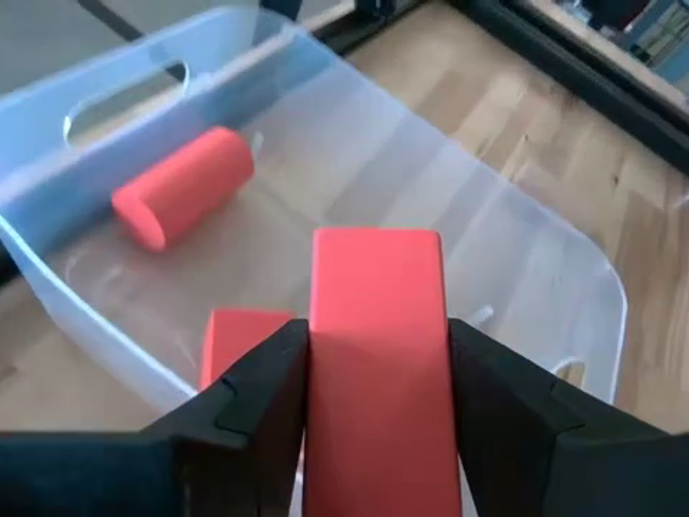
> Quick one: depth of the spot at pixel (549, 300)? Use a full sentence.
From the viewpoint of this photo, the spot at pixel (549, 300) is 28.1 centimeters away.
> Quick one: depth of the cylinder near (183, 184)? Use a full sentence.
From the viewpoint of this photo, the cylinder near (183, 184) is 19.6 centimeters away.
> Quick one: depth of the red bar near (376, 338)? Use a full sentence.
From the viewpoint of this photo, the red bar near (376, 338) is 9.6 centimeters away.
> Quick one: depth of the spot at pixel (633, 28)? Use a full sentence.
From the viewpoint of this photo, the spot at pixel (633, 28) is 241.8 centimeters away.
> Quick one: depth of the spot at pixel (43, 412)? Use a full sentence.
From the viewpoint of this photo, the spot at pixel (43, 412) is 15.8 centimeters away.
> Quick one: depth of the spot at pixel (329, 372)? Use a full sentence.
From the viewpoint of this photo, the spot at pixel (329, 372) is 9.3 centimeters away.
